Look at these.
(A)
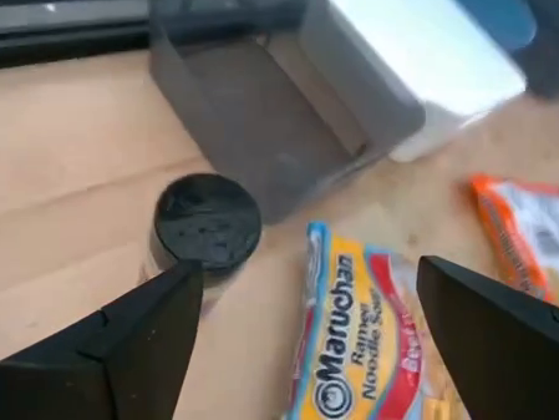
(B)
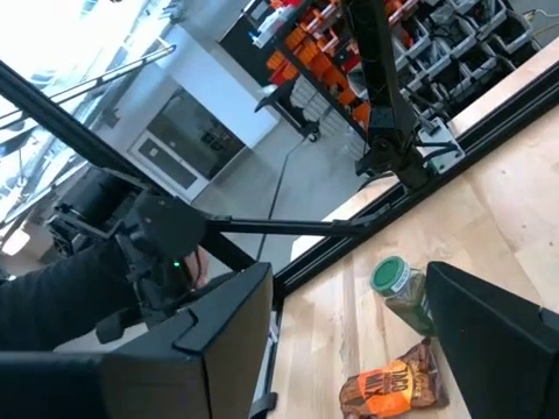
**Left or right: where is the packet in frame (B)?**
right

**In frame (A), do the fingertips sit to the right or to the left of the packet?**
left

